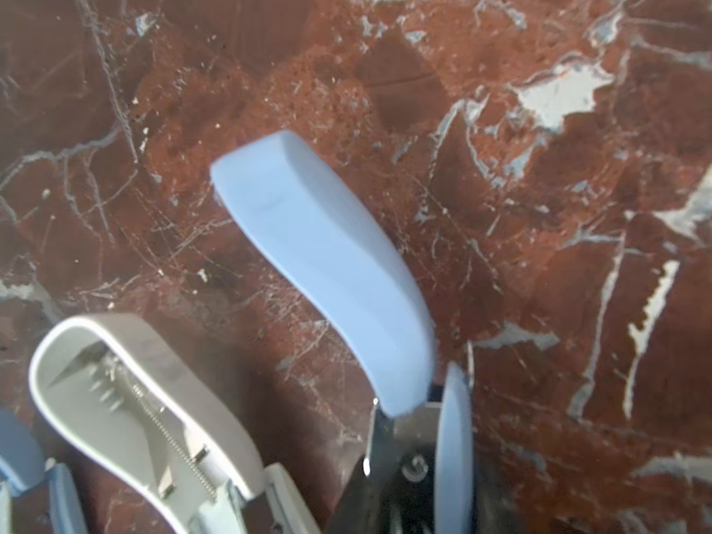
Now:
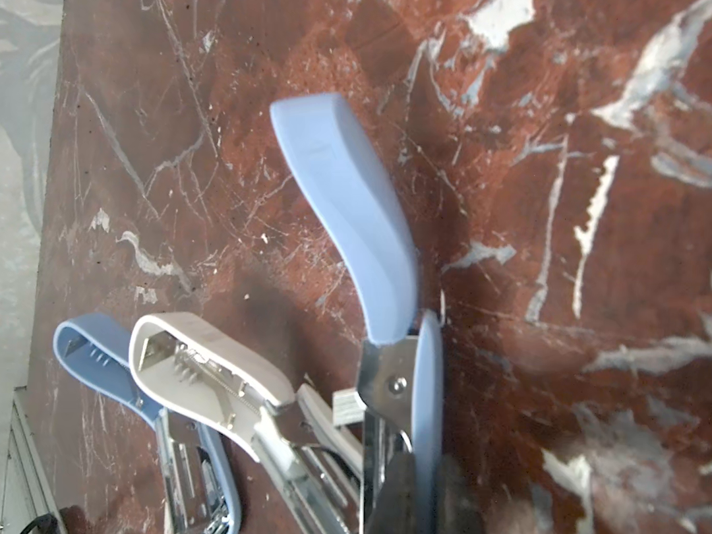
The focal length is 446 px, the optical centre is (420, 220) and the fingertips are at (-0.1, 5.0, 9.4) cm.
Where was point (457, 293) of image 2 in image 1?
[481, 376]
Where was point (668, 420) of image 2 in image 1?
out of view
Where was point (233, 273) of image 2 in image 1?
[142, 312]
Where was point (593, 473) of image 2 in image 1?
out of view
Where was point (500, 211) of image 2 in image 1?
[542, 294]
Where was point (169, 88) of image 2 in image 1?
[65, 63]
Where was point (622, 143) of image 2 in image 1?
[683, 250]
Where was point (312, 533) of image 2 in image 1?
out of view
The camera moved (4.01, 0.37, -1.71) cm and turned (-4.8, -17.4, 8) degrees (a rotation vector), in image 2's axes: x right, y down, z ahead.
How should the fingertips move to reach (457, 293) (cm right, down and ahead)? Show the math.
In image 1: (481, 376)
Lens distortion: small
Without the rotation = (481, 376) rotated by (4.8, 17.4, -8) degrees = (647, 328)
Shift in x = 647 - 457 = 190 px
Pixels from centre = 647 - 420 = 227 px
Depth = (focal length * move right - pixels from centre * move ahead) / shift = (446 * 4.01 - 227 * (-1.71)) / 190 = (1788.46 - (-388.17)) / 190 = 2176.63 / 190 = 11.5 cm
Right of the camera = (x - centre x) * depth / focal length = (457 - 420) * 11.5 / 446 = 1.0 cm
Down from the camera = (y - centre y) * depth / focal length = (293 - 220) * 11.5 / 446 = 1.9 cm
From the fingertips = (right, down, depth) - fingertips = (1.0, 1.9, 11.5) - (-0.1, 5.0, 9.4) = (1.1, -3.1, 2.1) cm
If I closed now, would that point be between the fingertips? no
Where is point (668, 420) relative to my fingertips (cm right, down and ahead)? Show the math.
In image 1: out of view, so can't triangulate
Estimated depth ≈ 8.2 cm
Right of the camera ≈ 4.6 cm
Down from the camera ≈ 3.5 cm
From the fingertips = (right, down, depth) - fingertips = (4.6, 3.5, 8.2) - (-0.1, 5.0, 9.4) = (4.7, -1.5, -1.2) cm
If I closed now, would that point be between the fingertips? no
